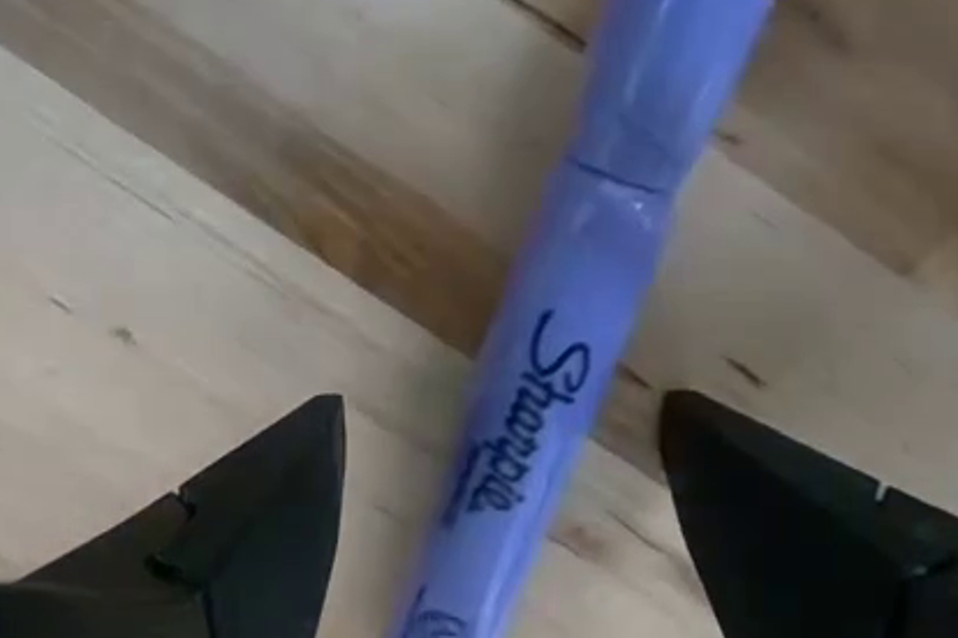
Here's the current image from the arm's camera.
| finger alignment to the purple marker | right: 0.1 inches; up: 0.7 inches |
